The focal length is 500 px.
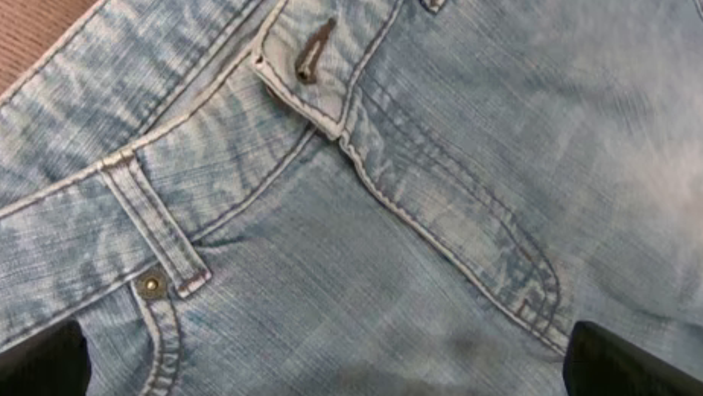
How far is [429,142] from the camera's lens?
0.217 metres

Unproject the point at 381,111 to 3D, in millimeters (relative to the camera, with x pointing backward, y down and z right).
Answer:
(-205, -36, 12)

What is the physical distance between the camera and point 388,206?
20.7cm

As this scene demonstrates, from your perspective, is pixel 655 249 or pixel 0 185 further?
pixel 655 249

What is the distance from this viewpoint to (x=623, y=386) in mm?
81

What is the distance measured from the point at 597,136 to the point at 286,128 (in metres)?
0.165

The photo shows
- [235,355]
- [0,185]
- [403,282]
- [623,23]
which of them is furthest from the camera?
[623,23]

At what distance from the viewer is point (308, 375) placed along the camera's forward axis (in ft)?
0.636

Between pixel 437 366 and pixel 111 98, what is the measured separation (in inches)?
6.61

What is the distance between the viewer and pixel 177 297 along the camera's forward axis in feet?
0.557

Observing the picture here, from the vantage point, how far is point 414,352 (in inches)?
8.38

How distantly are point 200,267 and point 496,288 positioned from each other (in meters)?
0.133

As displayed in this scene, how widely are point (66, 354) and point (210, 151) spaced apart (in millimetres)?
97

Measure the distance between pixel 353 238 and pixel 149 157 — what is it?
0.275 feet

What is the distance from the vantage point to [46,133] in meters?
0.155

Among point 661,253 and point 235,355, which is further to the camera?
point 661,253

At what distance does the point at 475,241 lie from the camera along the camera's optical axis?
0.226 metres

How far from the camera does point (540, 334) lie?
23.9cm

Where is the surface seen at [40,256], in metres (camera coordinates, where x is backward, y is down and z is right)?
(-0.153, 0.019, -0.099)

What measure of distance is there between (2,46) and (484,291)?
0.687 ft

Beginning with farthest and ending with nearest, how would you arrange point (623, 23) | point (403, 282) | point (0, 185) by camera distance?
point (623, 23), point (403, 282), point (0, 185)

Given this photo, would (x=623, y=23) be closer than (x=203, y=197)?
No

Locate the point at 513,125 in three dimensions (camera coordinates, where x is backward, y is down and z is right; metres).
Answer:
(-0.234, -0.034, 0.076)
